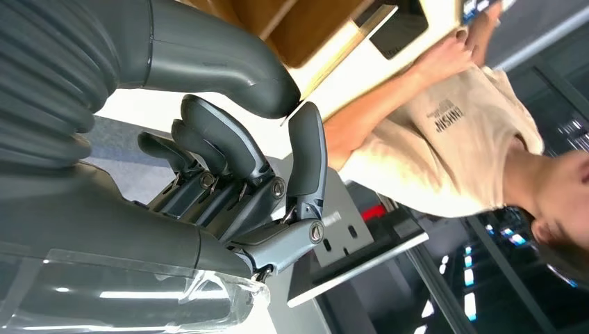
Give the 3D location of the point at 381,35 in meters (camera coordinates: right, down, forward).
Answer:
(0.127, -0.195, 0.431)

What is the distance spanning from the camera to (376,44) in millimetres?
442

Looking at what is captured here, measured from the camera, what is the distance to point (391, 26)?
16.71 inches

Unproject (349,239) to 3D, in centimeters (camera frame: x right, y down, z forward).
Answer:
(18.4, 23.1, 100.1)

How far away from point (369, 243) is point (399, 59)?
0.63 m

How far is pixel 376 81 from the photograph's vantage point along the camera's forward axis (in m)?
0.54

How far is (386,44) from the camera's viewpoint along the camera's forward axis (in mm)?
450

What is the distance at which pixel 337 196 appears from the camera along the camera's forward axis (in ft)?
3.48

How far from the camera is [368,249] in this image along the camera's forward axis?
96.5 cm

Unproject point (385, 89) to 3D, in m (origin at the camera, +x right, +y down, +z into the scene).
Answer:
(0.164, -0.145, 0.532)

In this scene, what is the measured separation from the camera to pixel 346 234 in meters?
1.01

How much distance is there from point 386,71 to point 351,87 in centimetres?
7.1

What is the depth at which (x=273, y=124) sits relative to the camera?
51.6 cm

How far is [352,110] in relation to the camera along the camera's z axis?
0.54m
